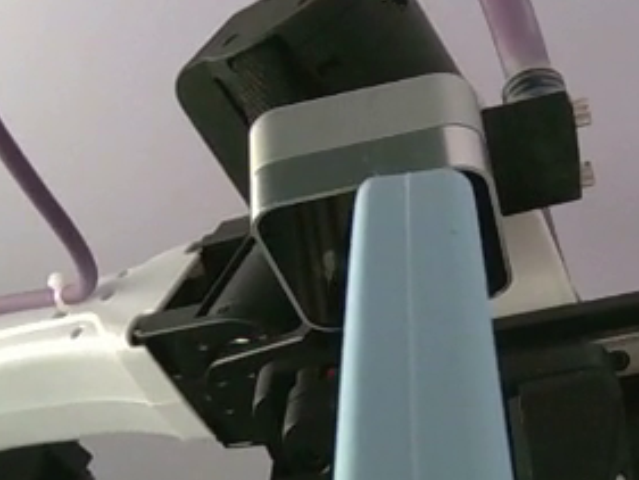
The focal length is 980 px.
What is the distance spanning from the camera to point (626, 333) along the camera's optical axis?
20.9 cm

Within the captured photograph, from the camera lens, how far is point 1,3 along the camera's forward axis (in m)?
0.76

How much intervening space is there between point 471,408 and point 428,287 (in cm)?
1.6

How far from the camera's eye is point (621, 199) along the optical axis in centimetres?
77.7

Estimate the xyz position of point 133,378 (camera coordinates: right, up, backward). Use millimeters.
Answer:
(-66, -51, -358)

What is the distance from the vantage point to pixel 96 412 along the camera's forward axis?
1.269 feet

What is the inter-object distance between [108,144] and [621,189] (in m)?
0.41

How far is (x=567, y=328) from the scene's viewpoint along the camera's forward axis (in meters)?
0.21

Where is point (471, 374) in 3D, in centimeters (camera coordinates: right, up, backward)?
(1.3, -1.2, -8.4)

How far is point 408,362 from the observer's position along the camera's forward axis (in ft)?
0.28

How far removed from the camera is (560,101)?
0.17 meters

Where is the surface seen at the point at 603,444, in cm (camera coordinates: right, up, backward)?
(5.5, -3.9, -18.0)

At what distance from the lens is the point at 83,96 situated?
781 mm

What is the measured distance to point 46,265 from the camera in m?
0.82
